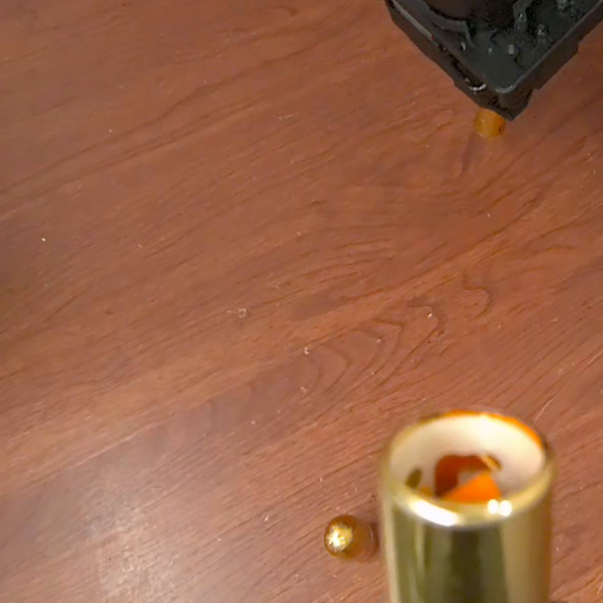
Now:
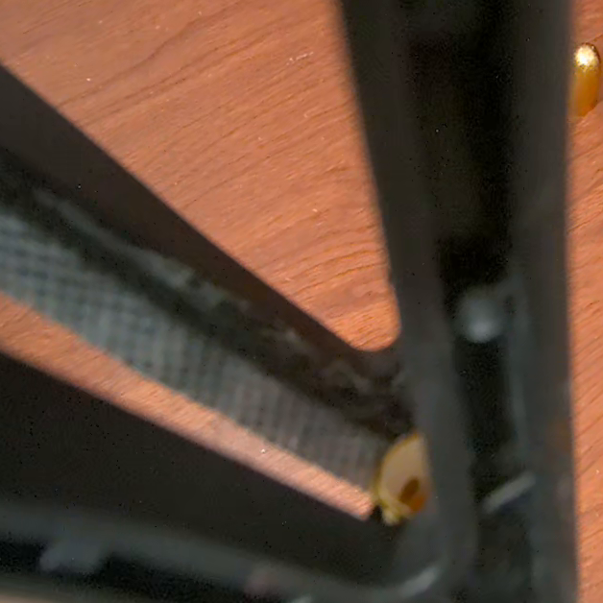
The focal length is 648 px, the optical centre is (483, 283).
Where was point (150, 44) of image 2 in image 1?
[162, 105]
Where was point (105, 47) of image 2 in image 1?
[124, 106]
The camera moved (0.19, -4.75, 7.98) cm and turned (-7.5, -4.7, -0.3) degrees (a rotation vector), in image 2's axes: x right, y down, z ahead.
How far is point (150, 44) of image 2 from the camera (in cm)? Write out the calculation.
Same point in image 1: (162, 105)
Lens distortion: small, but non-square pixels can throw off triangulation
Depth by eye ≈ 34.9 cm
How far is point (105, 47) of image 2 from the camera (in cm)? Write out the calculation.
Same point in image 1: (124, 106)
Lens distortion: small, but non-square pixels can throw off triangulation
Depth by eye ≈ 34.9 cm
